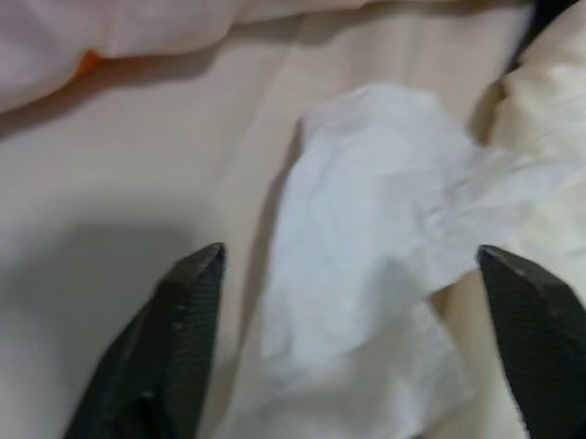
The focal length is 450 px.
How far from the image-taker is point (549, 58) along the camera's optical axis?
20.8cm

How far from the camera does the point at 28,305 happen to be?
142 millimetres

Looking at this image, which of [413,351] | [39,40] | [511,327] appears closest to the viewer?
[511,327]

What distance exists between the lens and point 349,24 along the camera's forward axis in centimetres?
21.1

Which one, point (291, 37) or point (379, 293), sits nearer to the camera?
point (379, 293)

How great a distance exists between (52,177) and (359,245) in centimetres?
10.7

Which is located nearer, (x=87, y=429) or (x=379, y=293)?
(x=87, y=429)

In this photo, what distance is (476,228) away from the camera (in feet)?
0.536

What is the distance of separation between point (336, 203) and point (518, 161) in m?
0.079

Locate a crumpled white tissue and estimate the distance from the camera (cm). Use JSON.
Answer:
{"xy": [370, 261], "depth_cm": 15.6}

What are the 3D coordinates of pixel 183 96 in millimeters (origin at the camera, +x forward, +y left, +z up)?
(177, 43, 48)

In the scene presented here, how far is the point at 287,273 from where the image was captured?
0.152 metres

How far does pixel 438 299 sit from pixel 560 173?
7.1 centimetres

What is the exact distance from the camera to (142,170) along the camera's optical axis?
0.541 feet

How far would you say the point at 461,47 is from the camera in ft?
0.773

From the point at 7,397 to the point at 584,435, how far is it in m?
0.143

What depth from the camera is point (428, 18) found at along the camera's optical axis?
0.234 m

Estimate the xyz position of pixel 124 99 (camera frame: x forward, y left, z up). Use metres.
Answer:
(0.169, 0.062, 0.045)
